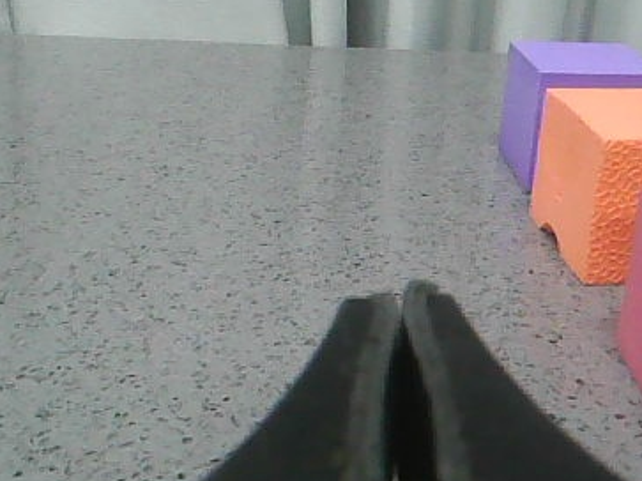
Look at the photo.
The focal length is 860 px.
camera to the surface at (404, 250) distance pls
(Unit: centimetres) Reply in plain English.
Close to 35.1 cm.
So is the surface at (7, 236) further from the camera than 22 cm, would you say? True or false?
true
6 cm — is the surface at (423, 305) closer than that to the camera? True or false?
false
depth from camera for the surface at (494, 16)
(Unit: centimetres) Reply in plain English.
It's 66.2 cm away.
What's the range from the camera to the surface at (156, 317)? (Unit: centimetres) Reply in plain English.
Approximately 30.5 cm.
